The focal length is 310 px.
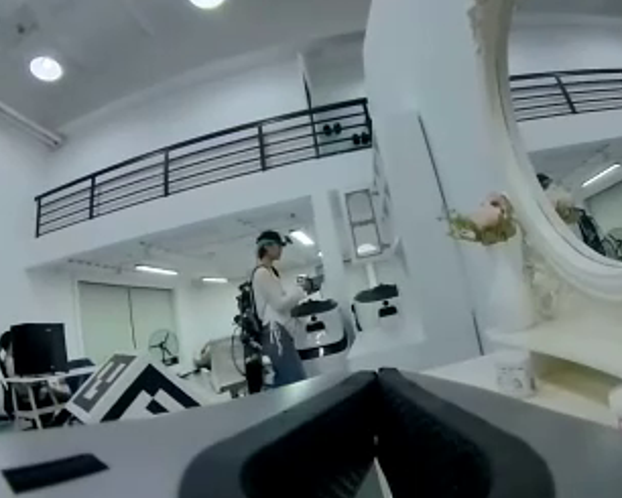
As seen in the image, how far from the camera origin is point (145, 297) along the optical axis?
258.48 inches

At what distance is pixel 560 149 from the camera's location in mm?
439

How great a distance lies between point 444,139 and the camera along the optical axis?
113.6 cm

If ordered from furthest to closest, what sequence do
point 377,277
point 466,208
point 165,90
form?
point 165,90 → point 377,277 → point 466,208

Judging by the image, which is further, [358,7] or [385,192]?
[358,7]

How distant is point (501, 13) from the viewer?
44.8 centimetres

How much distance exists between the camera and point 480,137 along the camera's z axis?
780 millimetres

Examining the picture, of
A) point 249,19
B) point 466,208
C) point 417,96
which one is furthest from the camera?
point 249,19

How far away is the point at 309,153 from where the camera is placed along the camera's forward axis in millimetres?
3818

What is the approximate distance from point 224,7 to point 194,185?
2.74 metres

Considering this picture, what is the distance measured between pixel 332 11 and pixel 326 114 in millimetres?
1797

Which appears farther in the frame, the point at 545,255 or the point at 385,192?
the point at 385,192

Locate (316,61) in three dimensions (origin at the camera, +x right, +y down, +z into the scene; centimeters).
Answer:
(-1.4, -302.2, 450.6)

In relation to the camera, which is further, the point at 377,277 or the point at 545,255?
the point at 377,277

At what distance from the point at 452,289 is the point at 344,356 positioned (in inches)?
63.35

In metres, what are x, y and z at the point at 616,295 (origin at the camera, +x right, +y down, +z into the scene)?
(0.441, 0.083, 0.316)

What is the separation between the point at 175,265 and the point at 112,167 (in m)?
1.94

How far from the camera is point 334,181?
3568mm

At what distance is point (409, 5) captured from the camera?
1.12 metres

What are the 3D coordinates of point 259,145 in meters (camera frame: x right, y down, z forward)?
(-0.709, -1.345, 3.954)

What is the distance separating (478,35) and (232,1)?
4.84 meters

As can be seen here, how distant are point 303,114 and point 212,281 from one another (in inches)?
160.29

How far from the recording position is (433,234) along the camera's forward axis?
1.30 m
